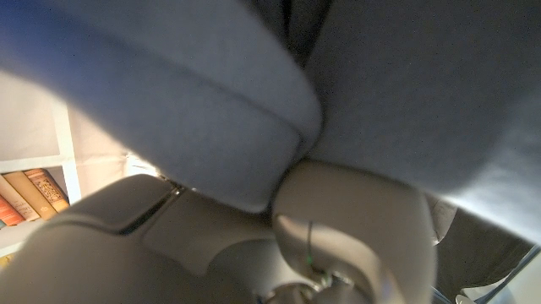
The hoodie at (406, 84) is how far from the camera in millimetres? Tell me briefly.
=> Maybe 48 mm.
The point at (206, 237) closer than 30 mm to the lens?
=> No.
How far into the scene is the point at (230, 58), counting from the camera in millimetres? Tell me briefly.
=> Somewhere near 46 mm.
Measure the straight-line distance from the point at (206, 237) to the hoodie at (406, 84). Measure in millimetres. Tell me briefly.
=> ~68 mm
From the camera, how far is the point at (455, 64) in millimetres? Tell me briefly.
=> Depth: 44 mm.
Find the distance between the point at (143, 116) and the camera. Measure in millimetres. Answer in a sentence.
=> That's 48 mm.
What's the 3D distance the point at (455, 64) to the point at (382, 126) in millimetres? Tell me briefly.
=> approx 19 mm
